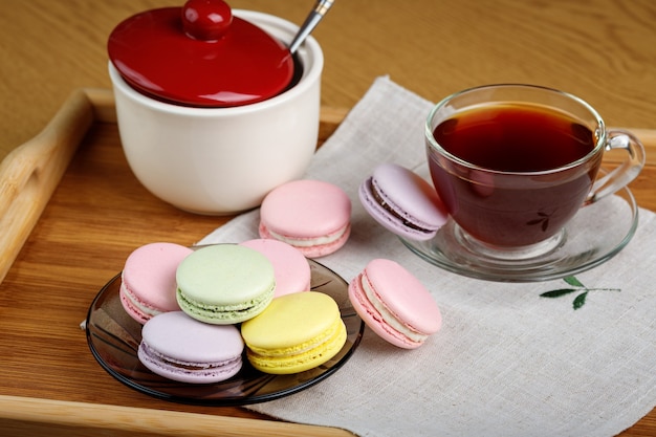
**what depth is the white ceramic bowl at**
0.768 m or so.

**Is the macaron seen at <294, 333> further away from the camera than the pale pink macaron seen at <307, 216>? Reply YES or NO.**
NO

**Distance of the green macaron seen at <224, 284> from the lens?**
I'd say 0.676 m.

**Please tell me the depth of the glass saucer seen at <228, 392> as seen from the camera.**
Looks like 0.660 m.

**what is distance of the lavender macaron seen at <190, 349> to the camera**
The lavender macaron seen at <190, 349> sits about 0.656 m away.

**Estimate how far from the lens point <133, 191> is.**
It's roughly 0.849 m from the lens.

